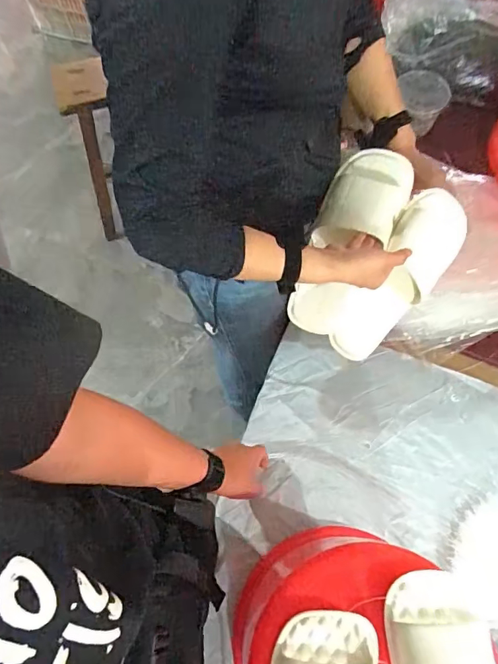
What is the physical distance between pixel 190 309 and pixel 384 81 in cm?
95.2

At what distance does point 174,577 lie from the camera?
435 mm

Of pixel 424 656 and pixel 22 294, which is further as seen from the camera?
pixel 424 656

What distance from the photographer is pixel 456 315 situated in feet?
2.592

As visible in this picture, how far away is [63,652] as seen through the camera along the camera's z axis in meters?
0.266

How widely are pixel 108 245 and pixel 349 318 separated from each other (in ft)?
3.951

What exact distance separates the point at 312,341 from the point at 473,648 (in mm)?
526

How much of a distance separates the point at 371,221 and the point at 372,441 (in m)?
0.352

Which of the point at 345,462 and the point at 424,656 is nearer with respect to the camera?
the point at 424,656

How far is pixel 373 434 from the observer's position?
2.484 feet

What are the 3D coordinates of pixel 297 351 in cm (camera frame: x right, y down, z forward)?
(8.9, 3.9, 83.4)

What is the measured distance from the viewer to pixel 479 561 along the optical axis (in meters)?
0.650

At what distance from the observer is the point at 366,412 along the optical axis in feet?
2.544

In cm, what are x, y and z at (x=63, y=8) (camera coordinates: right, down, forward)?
(-71.9, -125.2, 197.6)

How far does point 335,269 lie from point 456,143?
0.747 metres

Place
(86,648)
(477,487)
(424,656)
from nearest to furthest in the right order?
(86,648) < (424,656) < (477,487)

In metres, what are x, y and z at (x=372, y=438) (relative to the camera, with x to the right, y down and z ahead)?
(0.207, 0.179, 0.753)

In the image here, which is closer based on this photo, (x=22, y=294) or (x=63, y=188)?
(x=22, y=294)

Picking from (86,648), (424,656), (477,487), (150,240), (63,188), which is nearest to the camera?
(86,648)

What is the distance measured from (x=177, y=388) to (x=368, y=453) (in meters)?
0.866

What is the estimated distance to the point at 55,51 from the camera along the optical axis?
7.261 feet

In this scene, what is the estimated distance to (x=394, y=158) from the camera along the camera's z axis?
0.694 m

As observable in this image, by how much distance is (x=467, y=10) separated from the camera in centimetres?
99.3
